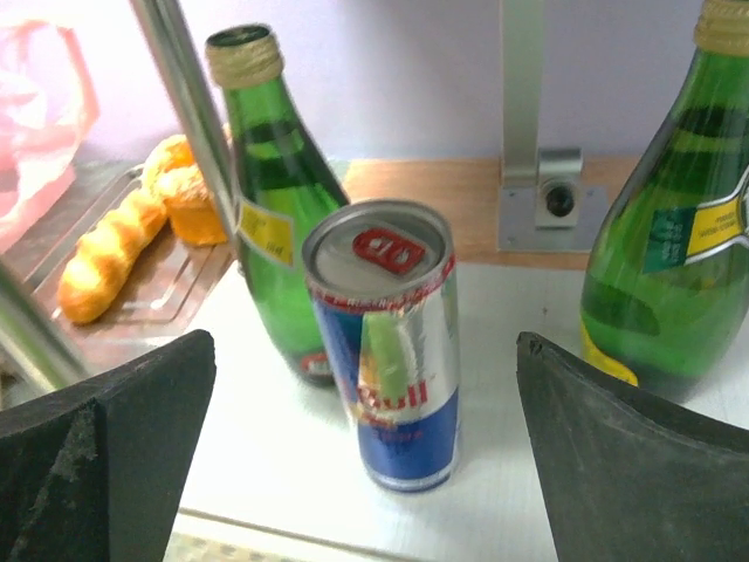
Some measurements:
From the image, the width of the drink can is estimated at 4.7 centimetres.
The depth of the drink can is 17.2 centimetres.
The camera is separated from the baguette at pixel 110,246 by 49.4 centimetres.
